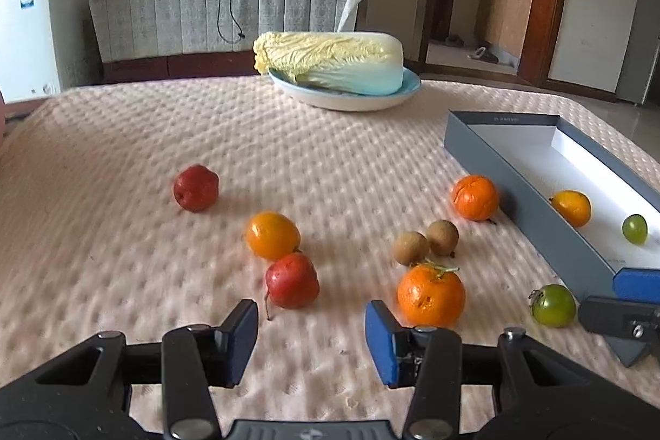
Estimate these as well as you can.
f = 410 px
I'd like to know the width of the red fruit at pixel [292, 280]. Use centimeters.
3.0 cm

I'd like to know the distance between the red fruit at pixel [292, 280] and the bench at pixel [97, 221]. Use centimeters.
17.4 cm

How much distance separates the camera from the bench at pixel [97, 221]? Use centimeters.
28.6 cm

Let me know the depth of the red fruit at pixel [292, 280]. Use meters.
0.223 m

